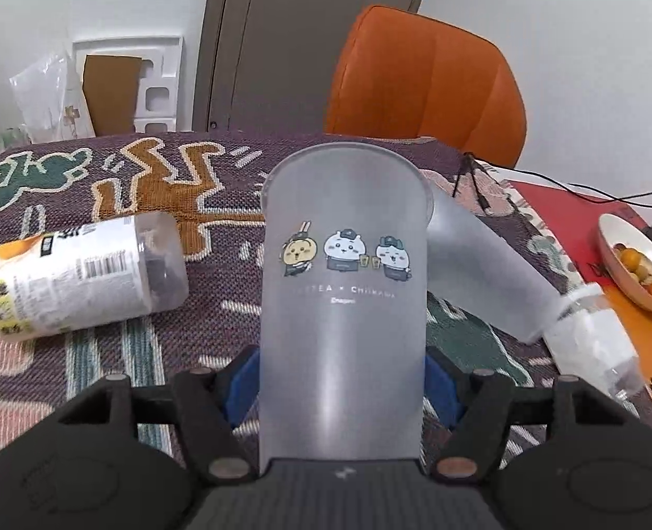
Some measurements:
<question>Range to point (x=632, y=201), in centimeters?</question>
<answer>71.9 cm</answer>
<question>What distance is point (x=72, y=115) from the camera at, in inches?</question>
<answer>45.3 in</answer>
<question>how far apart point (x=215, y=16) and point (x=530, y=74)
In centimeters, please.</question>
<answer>116.1 cm</answer>
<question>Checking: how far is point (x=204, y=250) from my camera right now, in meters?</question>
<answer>0.294 m</answer>
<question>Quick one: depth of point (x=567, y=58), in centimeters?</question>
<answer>83.6 cm</answer>
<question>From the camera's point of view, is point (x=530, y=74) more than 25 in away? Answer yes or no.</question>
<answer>yes</answer>
